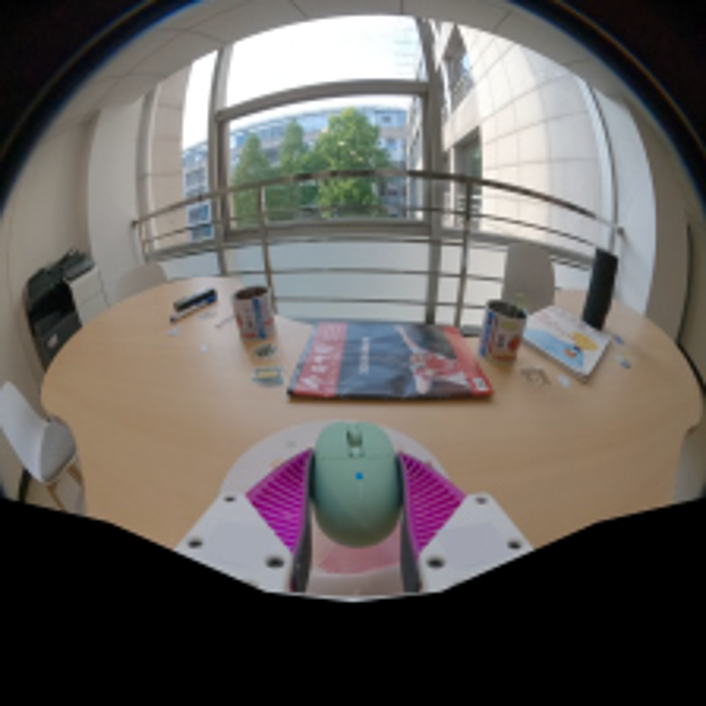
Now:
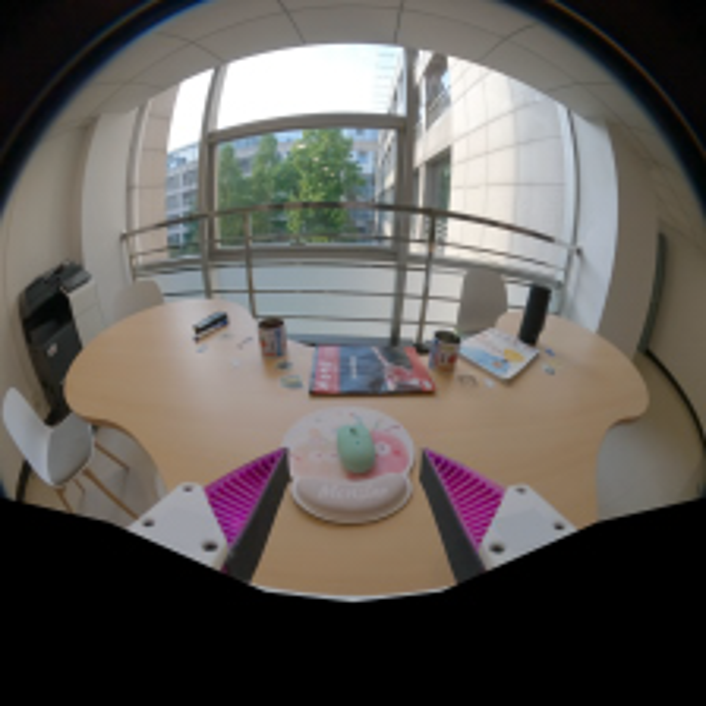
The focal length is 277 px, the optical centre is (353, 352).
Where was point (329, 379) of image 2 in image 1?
[323, 373]
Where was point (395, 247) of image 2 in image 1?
[428, 219]
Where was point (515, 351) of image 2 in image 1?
[585, 336]
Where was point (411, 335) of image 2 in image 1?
[448, 319]
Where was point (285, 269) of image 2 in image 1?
[305, 246]
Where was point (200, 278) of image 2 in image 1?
[214, 261]
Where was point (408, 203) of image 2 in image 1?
[438, 171]
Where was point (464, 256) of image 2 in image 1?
[503, 230]
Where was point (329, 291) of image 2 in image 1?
[354, 269]
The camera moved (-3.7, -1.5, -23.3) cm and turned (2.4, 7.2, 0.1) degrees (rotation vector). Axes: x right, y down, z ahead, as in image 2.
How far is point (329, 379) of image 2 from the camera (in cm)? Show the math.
In image 1: (323, 373)
Lens distortion: small
Without the rotation = (323, 373) rotated by (-2.4, -7.2, -0.1) degrees = (287, 385)
Parallax in x = 287 - 329 = -42 px
Pixels from centre = 287 - 353 = -66 px
Depth = (focal length * move right - pixels from centre * move ahead) / parallax = (277 * (-3.7) - (-66) * (-23.3)) / (-42) = (-1024.9 - 1537.8) / (-42) = -2562.7 / (-42) = 61.0 cm
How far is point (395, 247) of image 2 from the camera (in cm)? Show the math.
In image 1: (428, 219)
Lens distortion: too large to triangulate
Estimated depth ≈ 187.9 cm
